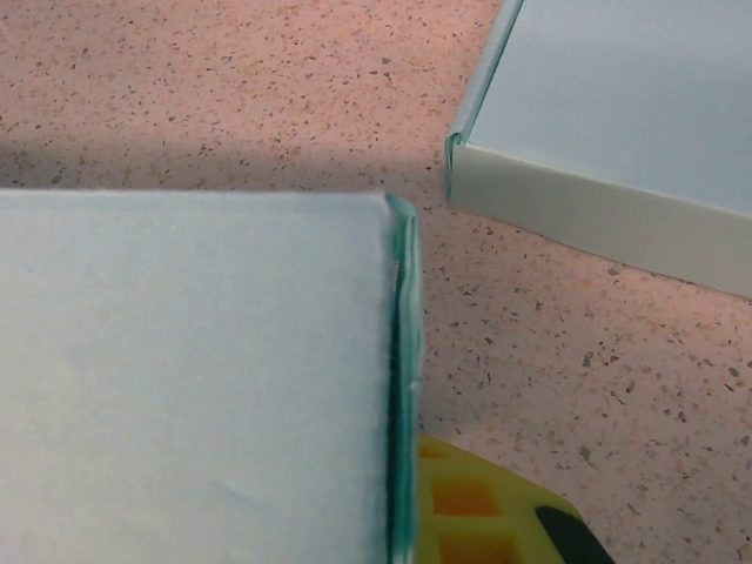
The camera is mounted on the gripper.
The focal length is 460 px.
For the fingers to line up with the box at pixel <599, 138>, the hand should shift 7.0 centimetres to the right.
Measured in the wrist cam image, the box at pixel <599, 138>'s vertical distance from the end effector's aim line is 5.0 centimetres up.
Depth-wise, along the approach, the box at pixel <599, 138> lies in front of the fingers by 8.6 centimetres.
